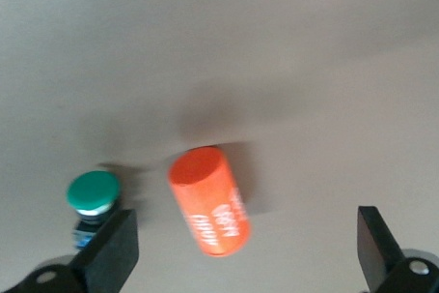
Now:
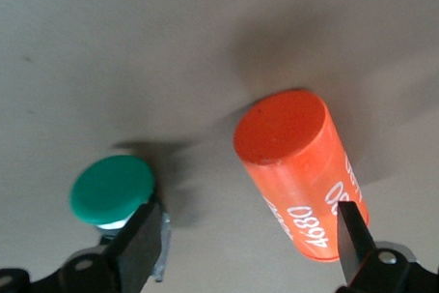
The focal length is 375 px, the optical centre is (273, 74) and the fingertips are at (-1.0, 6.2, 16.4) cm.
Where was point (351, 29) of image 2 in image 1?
[245, 117]
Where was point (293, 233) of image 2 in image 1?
[194, 233]
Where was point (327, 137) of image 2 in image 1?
[222, 175]
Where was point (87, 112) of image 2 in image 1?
[87, 142]
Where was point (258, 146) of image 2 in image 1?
[180, 174]
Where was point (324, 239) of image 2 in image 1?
[216, 239]
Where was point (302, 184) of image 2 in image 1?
[202, 201]
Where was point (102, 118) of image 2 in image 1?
[96, 146]
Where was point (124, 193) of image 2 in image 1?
[99, 194]
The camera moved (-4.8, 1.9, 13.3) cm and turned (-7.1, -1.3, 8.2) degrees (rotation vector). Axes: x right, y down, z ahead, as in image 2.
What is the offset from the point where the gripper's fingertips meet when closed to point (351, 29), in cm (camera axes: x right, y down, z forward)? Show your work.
Match in image 1: (245, 117)
Lens distortion: small
With the camera's turn undone = (245, 117) rotated by (7.1, 1.3, -8.2) degrees = (257, 73)
Parallax in x = 257 - 351 = -94 px
Pixels from centre = 257 - 273 = -16 px
Depth = (focal length * move right - pixels from centre * move ahead) / parallax = (375 * (-4.8) - (-16) * 13.3) / (-94) = (-1800 - (-212.8)) / (-94) = -1587.2 / (-94) = 16.9 cm
Right of the camera = (x - centre x) * depth / focal length = (351 - 273) * 16.9 / 375 = 3.5 cm
Down from the camera = (y - centre y) * depth / focal length = (29 - 74) * 16.9 / 375 = -2.0 cm
Offset = (right, down, depth) - fingertips = (3.5, -2.0, 16.9) - (-1.0, 6.2, 16.4) = (4.5, -8.2, 0.5) cm
If I closed now, would that point be between the fingertips? no
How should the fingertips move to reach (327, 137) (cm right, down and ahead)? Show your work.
Match in image 1: (222, 175)
Lens distortion: small
With the camera's turn undone = (222, 175) rotated by (7.1, 1.3, -8.2) degrees = (243, 132)
Parallax in x = 243 - 327 = -84 px
Pixels from centre = 243 - 273 = -30 px
Depth = (focal length * move right - pixels from centre * move ahead) / parallax = (375 * (-4.8) - (-30) * 13.3) / (-84) = (-1800 - (-399)) / (-84) = -1401 / (-84) = 16.7 cm
Right of the camera = (x - centre x) * depth / focal length = (327 - 273) * 16.7 / 375 = 2.4 cm
Down from the camera = (y - centre y) * depth / focal length = (137 - 74) * 16.7 / 375 = 2.8 cm
Offset = (right, down, depth) - fingertips = (2.4, 2.8, 16.7) - (-1.0, 6.2, 16.4) = (3.4, -3.4, 0.3) cm
If I closed now, would that point be between the fingertips? no
